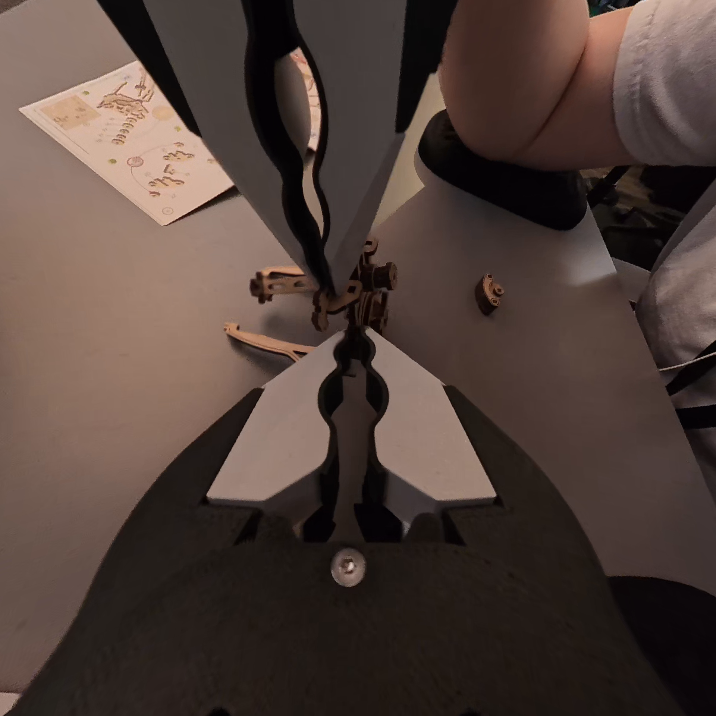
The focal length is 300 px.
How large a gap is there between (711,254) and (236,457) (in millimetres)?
335

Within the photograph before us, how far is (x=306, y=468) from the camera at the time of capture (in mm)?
71

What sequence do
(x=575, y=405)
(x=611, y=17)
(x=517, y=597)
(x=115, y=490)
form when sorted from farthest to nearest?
(x=611, y=17) → (x=575, y=405) → (x=115, y=490) → (x=517, y=597)

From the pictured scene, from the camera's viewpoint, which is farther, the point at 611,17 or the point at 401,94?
the point at 611,17

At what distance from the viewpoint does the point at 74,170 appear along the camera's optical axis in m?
0.195

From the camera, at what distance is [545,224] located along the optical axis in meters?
0.298

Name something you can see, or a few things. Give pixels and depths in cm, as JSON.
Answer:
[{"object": "notched bar", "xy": [273, 282], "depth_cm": 16.3}, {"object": "grey table", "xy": [97, 368], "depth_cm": 14.6}, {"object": "small wooden model assembly", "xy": [374, 288], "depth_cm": 14.4}, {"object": "printed instruction sheet", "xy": [128, 143], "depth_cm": 21.3}, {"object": "long curved strip", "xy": [267, 343], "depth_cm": 15.9}]

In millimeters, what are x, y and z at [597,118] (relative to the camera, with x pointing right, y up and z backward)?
(196, 196, -246)

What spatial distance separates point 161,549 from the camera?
5.6 cm

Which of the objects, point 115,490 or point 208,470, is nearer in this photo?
point 208,470

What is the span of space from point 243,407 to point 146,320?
0.376 feet

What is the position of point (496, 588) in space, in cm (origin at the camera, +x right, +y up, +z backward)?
(2.2, -3.6, -4.7)

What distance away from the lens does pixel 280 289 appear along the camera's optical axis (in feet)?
0.529

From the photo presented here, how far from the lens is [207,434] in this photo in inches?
3.15

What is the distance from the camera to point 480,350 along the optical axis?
20.9 centimetres

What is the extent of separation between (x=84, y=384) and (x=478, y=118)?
338 mm

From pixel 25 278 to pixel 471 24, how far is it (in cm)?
31.7

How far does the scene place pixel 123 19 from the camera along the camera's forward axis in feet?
0.237
